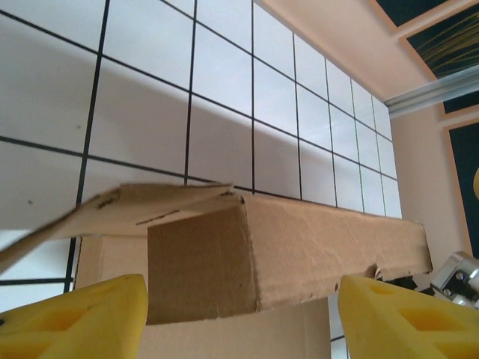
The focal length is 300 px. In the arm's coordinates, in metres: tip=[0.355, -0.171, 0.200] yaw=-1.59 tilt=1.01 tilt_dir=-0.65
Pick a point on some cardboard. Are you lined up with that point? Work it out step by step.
Cardboard: pixel (230, 253)
Going straight down, the gripper lands at: (72, 276)
Gap right in the picture: about 0.022 m
Gap up in the picture: about 0.012 m
Picture right, in the arm's axes = (cos(yaw), sin(yaw)) = (cos(-1.59), sin(-1.59)) = (-0.019, -1.000)
Picture up, in the arm's axes = (-sin(yaw), cos(yaw)) = (1.000, -0.019)
Move = gap right * picture right + gap up * picture up = 0.022 * (-0.019, -1.000) + 0.012 * (1.000, -0.019) = (0.012, -0.022) m
Target = tip + move = (0.355, -0.171) + (0.012, -0.022) = (0.367, -0.193) m
Distance to move = sqrt(0.012^2 + (-0.022)^2) = 0.025 m
Lined up (within 0.02 m)? 0.025 >= 0.02, so no
